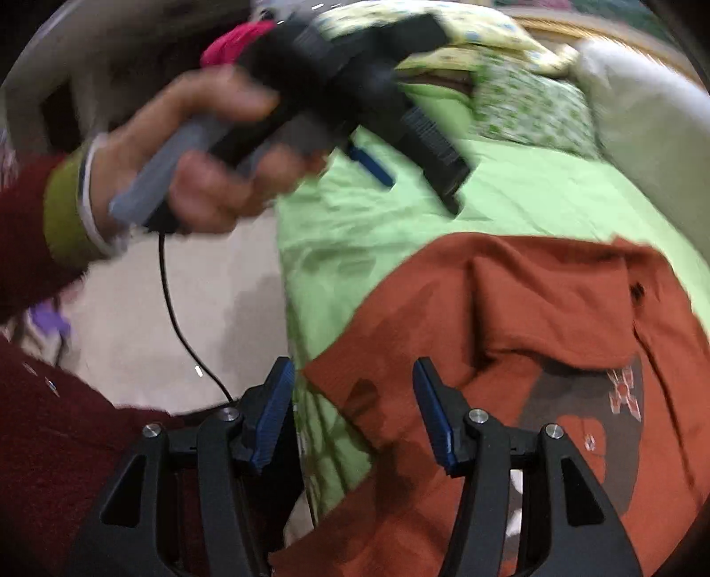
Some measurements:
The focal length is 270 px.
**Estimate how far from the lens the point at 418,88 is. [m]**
0.368 m

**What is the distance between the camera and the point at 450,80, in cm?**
37.0 cm

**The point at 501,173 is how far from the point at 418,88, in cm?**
24.2 cm

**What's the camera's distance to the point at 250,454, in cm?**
6.3 cm

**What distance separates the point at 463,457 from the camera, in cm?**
6.2 cm

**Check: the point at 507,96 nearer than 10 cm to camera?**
No

